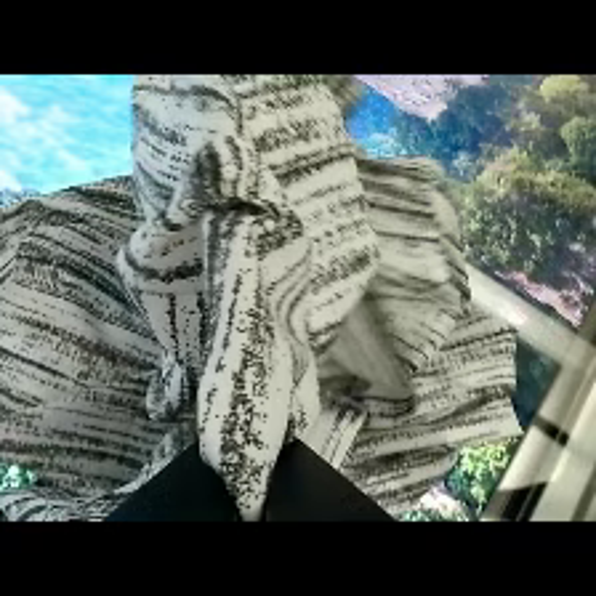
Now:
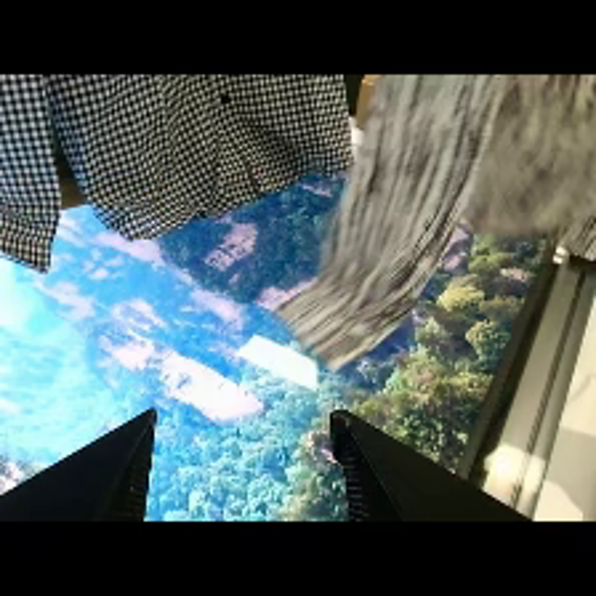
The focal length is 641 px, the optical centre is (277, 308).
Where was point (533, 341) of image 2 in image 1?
out of view
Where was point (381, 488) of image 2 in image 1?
on the gripper
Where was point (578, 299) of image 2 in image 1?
out of view
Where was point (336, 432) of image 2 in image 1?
on the gripper
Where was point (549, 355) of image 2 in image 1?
out of view
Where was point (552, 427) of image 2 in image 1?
out of view
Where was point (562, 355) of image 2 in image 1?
out of view
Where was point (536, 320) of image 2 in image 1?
out of view
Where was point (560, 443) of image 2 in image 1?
out of view
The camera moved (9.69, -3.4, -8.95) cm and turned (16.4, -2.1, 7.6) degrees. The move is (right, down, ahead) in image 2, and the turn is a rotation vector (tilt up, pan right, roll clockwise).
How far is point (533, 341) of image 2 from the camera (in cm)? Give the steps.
Match in image 1: out of view, so can't triangulate
Depth by eye ≈ 58.1 cm
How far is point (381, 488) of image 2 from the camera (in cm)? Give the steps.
Match in image 1: it moves with the camera, so can't triangulate
Depth by eye ≈ 11.9 cm
